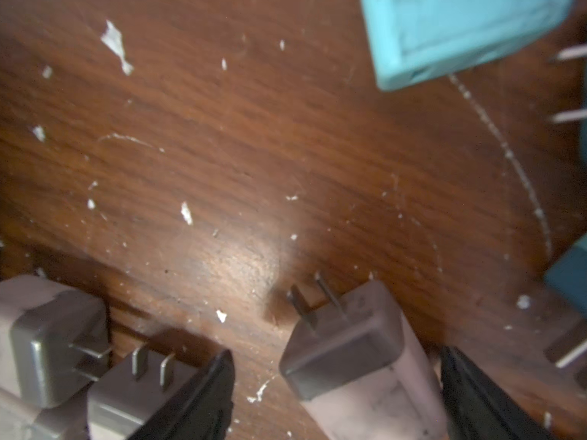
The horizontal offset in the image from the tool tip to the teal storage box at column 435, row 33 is 19 millimetres to the right.
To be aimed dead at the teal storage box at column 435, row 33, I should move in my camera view up.
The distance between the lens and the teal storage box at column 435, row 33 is 54 millimetres.
